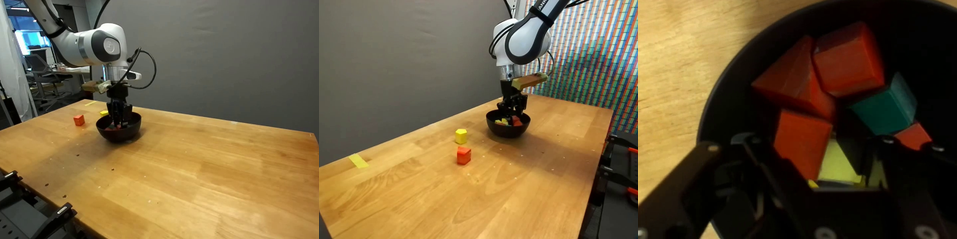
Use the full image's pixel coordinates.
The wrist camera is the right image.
Please work out how wide the red cube @ [850, 64] is. (in cm) A rough figure will do. Leave out the unit.
3
What's the spatial distance between the pale yellow cube @ [838, 165] and the red cube @ [850, 64]? (in cm) A rough figure will do. Leave out the unit.
6
What's the spatial distance between the green block @ [886, 112] and the red wedge-shaped block @ [793, 73]? (in cm) A rough figure will do. Leave out the unit.
5
What's the camera's distance to the red wedge-shaped block @ [793, 73]? (in cm) A rough figure will do. Leave out the unit.
15
